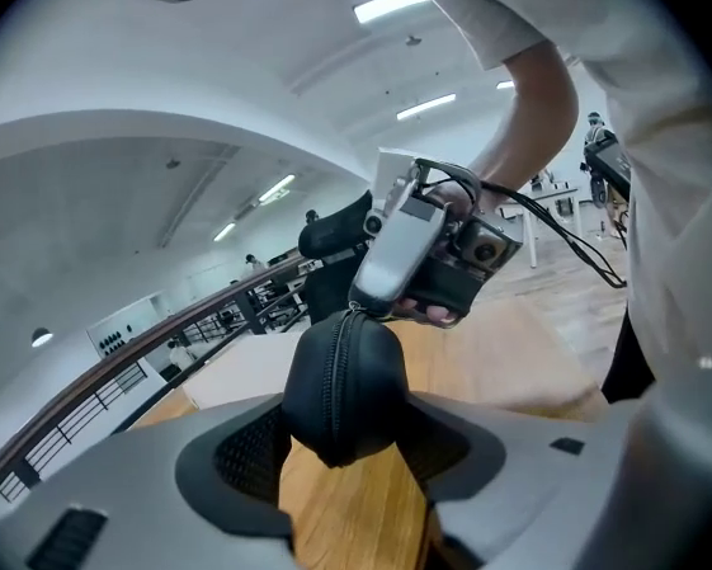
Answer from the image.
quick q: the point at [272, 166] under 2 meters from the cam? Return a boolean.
false
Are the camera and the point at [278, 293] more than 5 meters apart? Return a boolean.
false
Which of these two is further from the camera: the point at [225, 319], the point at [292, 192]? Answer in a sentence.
I'd go with the point at [292, 192].
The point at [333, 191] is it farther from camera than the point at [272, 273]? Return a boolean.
true
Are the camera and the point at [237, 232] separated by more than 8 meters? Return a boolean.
false
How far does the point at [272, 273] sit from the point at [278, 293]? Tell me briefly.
Best guess: 1.68 meters.
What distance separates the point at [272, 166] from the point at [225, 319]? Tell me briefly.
About 3.30 meters, straight-line.
